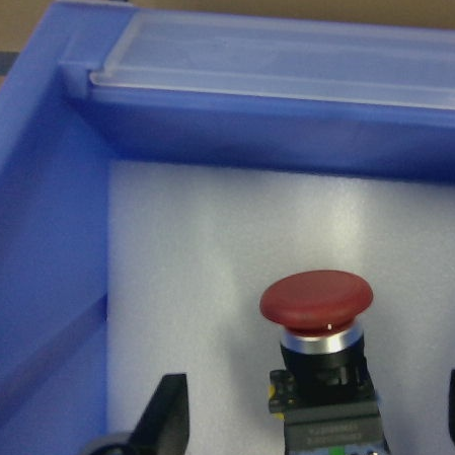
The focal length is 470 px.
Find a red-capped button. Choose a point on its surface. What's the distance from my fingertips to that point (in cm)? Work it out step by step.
Where the fingertips would meet: pixel (316, 386), depth ≈ 16.0 cm
Red-capped button: pixel (312, 302), depth ≈ 15.9 cm
Forward = object depth − fingertip depth = 15.9 − 16.0 = -0.1 cm
Right of the fingertips ≈ -0.1 cm
Down from the fingertips ≈ -2.9 cm
Straight-line distance = √(forward² + right² + down²) = √((-0.1)² + (-0.1)² + (-2.9)²) = 2.9 cm
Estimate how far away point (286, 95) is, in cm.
13.6
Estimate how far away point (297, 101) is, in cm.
13.7
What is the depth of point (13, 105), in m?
0.124
